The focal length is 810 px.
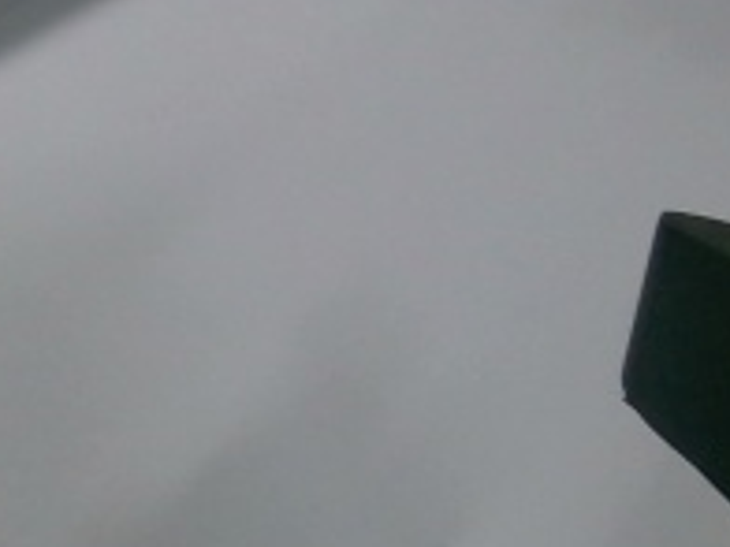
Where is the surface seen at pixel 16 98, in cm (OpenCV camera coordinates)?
(-9.7, -4.9, 21.2)

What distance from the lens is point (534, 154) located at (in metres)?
0.230

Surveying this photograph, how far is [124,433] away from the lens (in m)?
0.162

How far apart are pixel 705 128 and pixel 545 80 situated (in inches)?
1.76

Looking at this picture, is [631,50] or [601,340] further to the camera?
[631,50]

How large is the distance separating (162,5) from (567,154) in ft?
0.419

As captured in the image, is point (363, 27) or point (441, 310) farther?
point (363, 27)

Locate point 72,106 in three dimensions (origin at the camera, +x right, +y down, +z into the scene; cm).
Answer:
(-8.1, -4.7, 21.3)

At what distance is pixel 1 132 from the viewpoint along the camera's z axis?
8.02 inches

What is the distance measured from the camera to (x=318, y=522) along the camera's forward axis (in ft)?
0.522

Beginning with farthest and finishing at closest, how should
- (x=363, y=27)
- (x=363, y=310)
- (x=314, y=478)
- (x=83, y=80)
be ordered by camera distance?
1. (x=363, y=27)
2. (x=83, y=80)
3. (x=363, y=310)
4. (x=314, y=478)

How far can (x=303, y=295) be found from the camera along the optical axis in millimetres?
190

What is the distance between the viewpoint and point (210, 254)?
192mm

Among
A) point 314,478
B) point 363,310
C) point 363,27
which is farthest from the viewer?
point 363,27

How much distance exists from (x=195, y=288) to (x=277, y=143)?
5.2 cm

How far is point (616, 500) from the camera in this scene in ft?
0.572

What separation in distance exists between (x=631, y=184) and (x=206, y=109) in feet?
0.376

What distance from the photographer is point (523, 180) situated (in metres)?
0.224

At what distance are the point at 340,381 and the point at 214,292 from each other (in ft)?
0.118

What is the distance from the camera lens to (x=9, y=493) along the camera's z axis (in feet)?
0.490

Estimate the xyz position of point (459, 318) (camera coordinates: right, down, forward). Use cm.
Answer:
(2.1, 1.0, 19.4)

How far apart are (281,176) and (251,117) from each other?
0.076 ft

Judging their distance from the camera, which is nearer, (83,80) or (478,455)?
(478,455)
